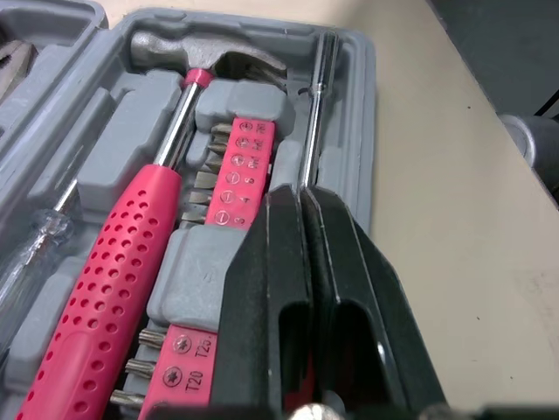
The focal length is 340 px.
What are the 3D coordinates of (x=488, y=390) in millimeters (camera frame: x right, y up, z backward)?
(59, -51, -95)

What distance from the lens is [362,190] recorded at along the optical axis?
0.366ft

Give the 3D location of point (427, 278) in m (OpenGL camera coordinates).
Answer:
(0.049, -0.023, -0.112)

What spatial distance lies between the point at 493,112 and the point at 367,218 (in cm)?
9.9

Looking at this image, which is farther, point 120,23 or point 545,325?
point 120,23

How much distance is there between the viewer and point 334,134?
13.6 cm

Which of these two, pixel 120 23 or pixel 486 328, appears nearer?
pixel 486 328

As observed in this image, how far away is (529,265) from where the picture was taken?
0.115 metres

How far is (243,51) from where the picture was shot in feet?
0.491

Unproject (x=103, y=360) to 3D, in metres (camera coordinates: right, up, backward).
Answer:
(-0.045, -0.038, -0.086)

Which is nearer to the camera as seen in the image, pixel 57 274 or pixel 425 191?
pixel 57 274

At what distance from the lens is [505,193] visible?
0.131 meters

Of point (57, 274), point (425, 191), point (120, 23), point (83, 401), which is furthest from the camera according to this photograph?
point (120, 23)

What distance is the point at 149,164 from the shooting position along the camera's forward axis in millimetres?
126

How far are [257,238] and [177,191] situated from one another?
0.171 ft

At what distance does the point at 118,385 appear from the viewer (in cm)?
9.0

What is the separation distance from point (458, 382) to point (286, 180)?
0.265ft

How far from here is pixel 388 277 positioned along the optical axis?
2.51 inches

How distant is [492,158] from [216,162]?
0.113 m

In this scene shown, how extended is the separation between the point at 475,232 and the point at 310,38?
110 mm

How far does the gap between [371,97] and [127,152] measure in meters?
0.097

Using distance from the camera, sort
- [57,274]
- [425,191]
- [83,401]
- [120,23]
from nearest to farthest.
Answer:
1. [83,401]
2. [57,274]
3. [425,191]
4. [120,23]

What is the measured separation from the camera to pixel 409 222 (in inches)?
4.83
